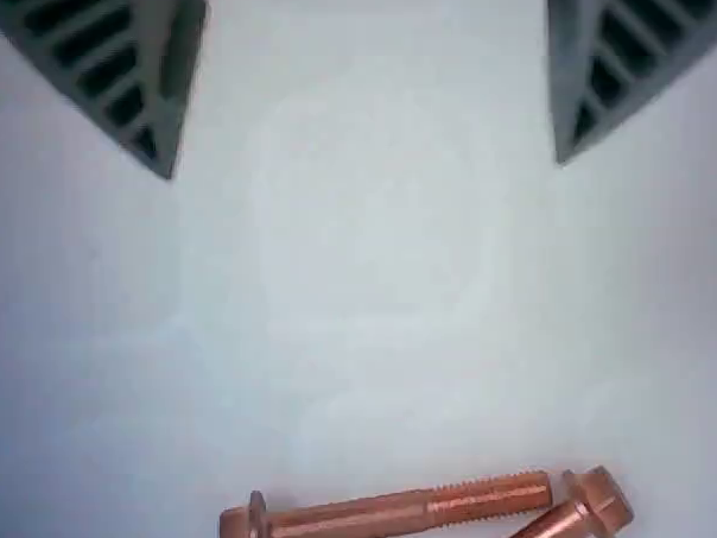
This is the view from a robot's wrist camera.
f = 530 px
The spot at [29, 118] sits 24.3 cm from the camera.
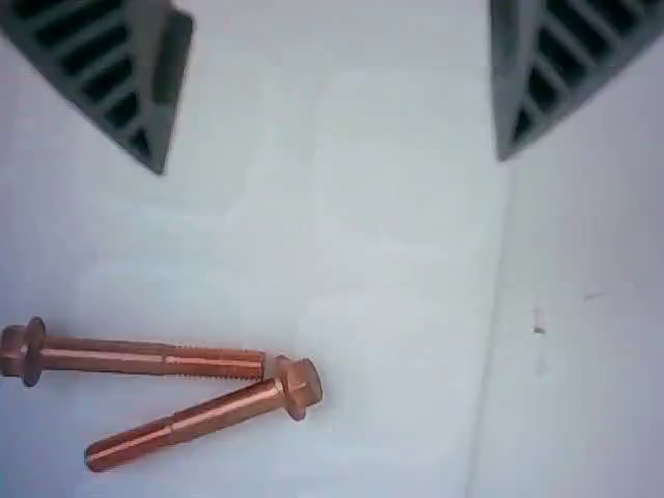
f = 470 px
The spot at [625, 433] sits 16.9 cm from the camera.
